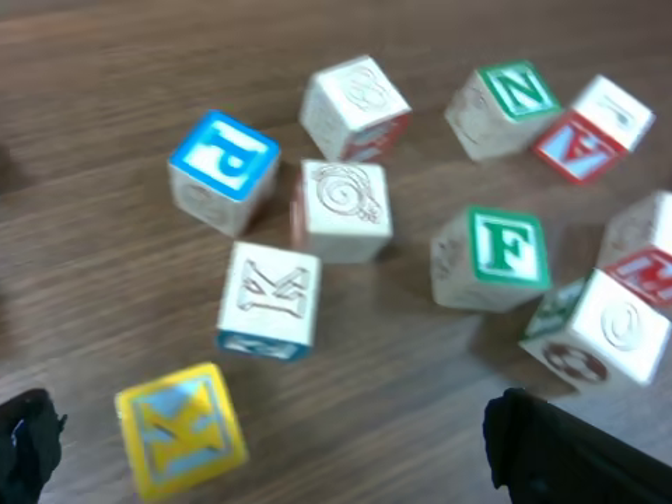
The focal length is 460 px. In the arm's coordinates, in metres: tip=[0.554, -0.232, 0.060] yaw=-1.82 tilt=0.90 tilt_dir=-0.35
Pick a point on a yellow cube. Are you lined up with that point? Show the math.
Yellow cube: pixel (181, 429)
Going straight down, the gripper lands at: (252, 434)
Offset right in the picture ≈ -0.023 m
Offset up in the picture ≈ -0.001 m
Picture right, in the arm's axes = (cos(yaw), sin(yaw)) = (cos(-1.82), sin(-1.82)) = (-0.247, -0.969)
Picture up, in the arm's axes = (-sin(yaw), cos(yaw)) = (0.969, -0.247)
Move = offset right × picture right + offset up × picture up = -0.023 × (-0.247, -0.969) + (-0.001) × (0.969, -0.247) = (0.005, 0.023) m
Goal = tip + move = (0.554, -0.232) + (0.005, 0.023) = (0.559, -0.209) m
Distance to move = √(0.005² + 0.023²) = 0.024 m
Lined up (within 0.02 m)? 0.024 ≥ 0.02, so no
